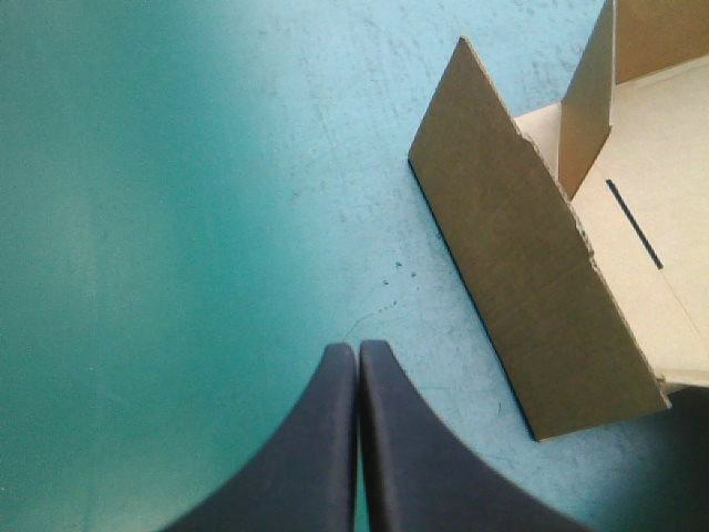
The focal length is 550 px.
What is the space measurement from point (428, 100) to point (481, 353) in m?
0.17

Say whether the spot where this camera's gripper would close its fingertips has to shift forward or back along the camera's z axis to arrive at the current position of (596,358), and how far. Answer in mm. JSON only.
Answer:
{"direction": "forward", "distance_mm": 101}

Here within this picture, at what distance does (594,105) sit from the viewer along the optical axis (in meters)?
0.27

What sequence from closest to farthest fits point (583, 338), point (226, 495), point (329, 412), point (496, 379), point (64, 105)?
point (226, 495)
point (329, 412)
point (583, 338)
point (496, 379)
point (64, 105)

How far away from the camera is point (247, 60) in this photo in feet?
1.25

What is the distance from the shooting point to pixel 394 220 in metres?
0.33

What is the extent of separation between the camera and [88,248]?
336 millimetres

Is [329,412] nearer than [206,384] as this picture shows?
Yes

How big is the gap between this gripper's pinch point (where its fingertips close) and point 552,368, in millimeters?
162

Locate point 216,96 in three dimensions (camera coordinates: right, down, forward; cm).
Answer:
(-9.0, -9.6, 37.2)

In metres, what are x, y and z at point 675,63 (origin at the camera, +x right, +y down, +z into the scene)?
(0.206, -0.111, 0.352)

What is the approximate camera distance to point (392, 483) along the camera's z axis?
0.07 meters

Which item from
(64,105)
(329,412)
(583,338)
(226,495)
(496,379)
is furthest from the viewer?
(64,105)

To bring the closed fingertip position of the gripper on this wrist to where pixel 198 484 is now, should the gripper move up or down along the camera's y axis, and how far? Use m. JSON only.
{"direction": "down", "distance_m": 0.094}

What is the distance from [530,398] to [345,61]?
0.24m

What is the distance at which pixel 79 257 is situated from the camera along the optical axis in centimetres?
33.4

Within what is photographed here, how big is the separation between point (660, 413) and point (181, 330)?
0.843 feet

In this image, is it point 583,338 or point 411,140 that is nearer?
point 583,338

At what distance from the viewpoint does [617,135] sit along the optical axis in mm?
339

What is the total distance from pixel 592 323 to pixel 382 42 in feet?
0.81

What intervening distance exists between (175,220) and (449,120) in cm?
17.6

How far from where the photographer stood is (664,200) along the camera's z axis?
32.1 centimetres

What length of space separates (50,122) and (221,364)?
0.21 m

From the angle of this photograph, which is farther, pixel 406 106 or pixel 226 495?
pixel 406 106

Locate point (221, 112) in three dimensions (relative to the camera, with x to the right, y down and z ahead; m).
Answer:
(-0.086, -0.084, 0.367)

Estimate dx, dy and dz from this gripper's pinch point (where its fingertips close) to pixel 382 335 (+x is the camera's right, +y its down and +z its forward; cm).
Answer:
(1.7, 2.2, 18.4)

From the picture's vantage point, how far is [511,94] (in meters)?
0.36
